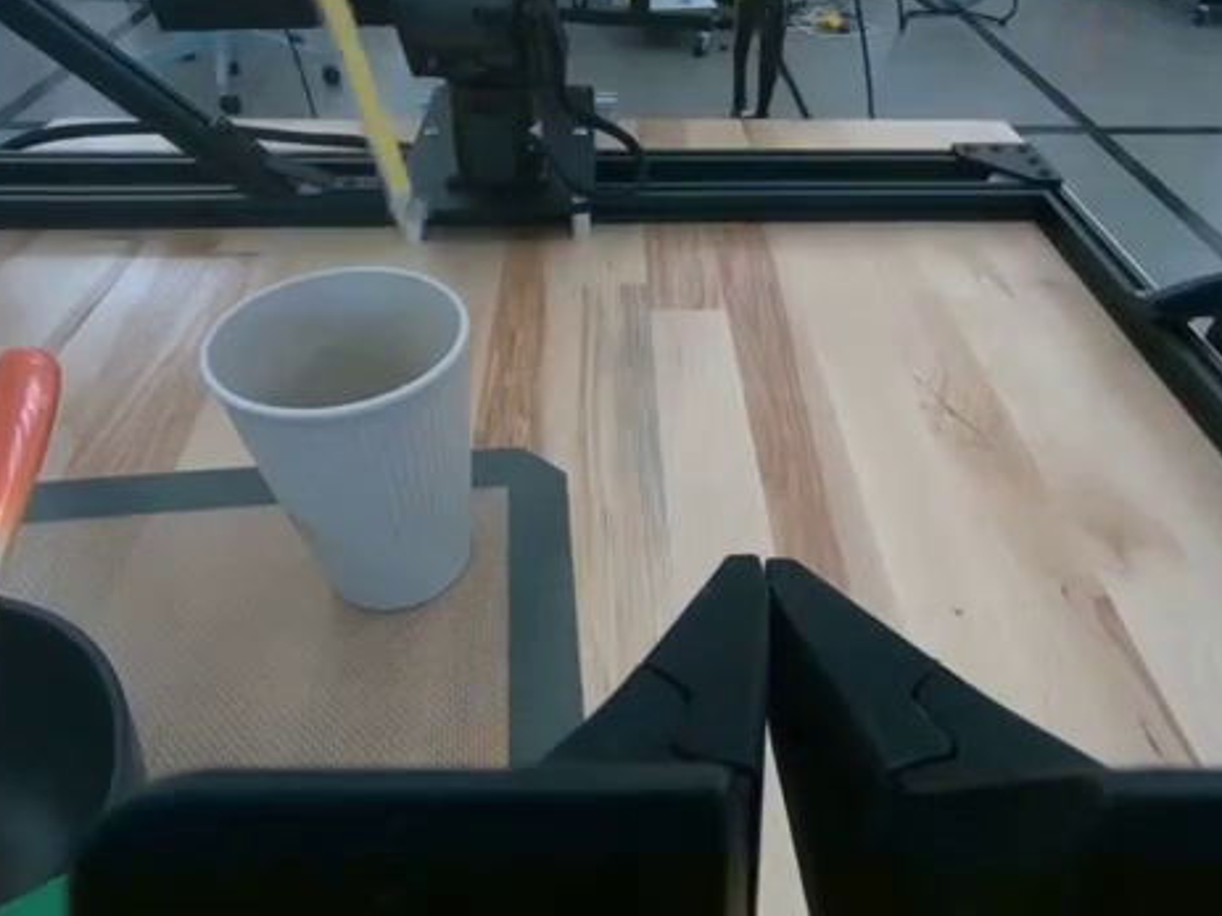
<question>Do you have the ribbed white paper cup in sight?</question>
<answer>Yes.</answer>
